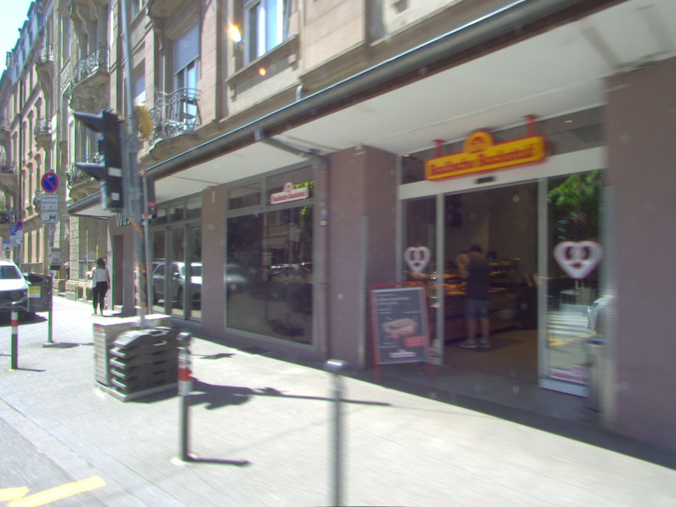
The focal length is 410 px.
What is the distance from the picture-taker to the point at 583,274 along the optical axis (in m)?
3.49

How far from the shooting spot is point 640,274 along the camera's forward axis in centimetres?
318

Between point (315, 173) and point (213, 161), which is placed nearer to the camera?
point (315, 173)

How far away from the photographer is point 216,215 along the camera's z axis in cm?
876

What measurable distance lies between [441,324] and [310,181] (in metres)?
3.22

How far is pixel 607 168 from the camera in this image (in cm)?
337

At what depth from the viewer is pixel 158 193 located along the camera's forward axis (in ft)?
31.9

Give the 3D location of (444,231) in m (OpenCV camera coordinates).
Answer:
(3.22, -0.64, 12.37)

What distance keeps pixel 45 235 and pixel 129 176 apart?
24271mm

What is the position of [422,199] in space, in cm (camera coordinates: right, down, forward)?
(116, -71, 564)

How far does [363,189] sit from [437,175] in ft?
3.66

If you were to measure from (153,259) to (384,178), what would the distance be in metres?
7.98

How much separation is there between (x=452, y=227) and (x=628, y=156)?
28.9 feet

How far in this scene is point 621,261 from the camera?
10.8 feet

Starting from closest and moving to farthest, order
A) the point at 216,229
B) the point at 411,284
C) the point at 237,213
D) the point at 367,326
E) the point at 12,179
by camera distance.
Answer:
the point at 367,326 → the point at 411,284 → the point at 237,213 → the point at 216,229 → the point at 12,179

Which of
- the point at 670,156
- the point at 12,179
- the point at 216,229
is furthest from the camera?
the point at 12,179

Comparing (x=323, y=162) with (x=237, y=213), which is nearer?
(x=323, y=162)

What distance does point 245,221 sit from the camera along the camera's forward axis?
7809 mm

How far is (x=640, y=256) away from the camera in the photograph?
318cm

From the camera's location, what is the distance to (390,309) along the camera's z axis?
532 cm

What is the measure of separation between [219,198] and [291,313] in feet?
10.6

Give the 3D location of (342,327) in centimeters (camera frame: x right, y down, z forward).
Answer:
(8, 99, 578)

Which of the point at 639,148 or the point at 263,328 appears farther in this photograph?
the point at 263,328
